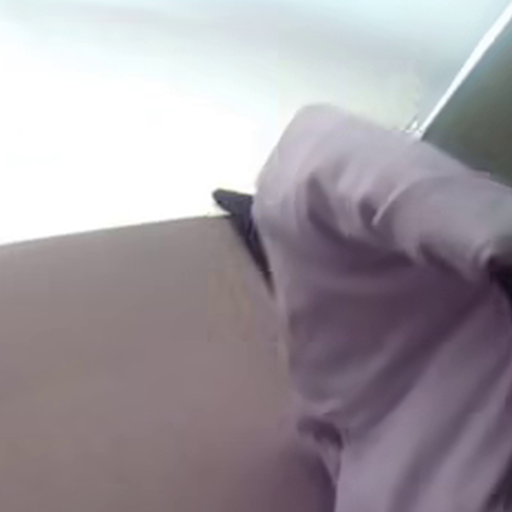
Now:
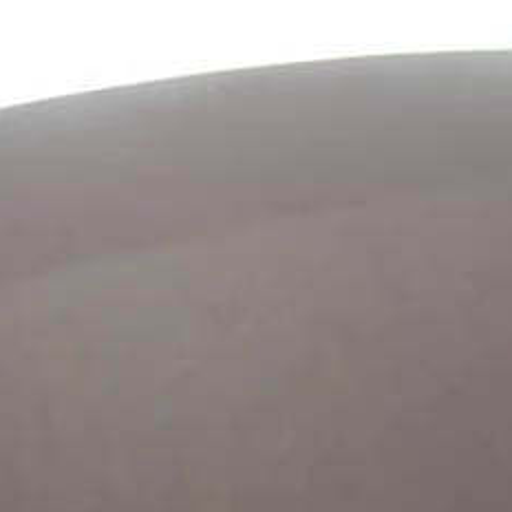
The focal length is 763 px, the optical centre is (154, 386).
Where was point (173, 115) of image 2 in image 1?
out of view
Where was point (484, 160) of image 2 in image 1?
[146, 343]
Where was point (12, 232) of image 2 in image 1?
out of view
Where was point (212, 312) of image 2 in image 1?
out of view
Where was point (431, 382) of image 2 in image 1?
out of view
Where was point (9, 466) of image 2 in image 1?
out of view
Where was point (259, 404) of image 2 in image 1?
out of view
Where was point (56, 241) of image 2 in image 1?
out of view
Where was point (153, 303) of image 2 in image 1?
out of view
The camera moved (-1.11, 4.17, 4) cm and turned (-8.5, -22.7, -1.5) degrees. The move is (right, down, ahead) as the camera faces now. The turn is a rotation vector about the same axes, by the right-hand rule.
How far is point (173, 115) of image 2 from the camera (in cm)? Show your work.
Same point in image 1: out of view, so can't triangulate
Estimated depth ~ 40.7 cm
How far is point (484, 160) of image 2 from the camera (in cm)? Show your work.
Same point in image 1: (146, 343)
Lens distortion: too large to triangulate
Estimated depth ~ 43.4 cm
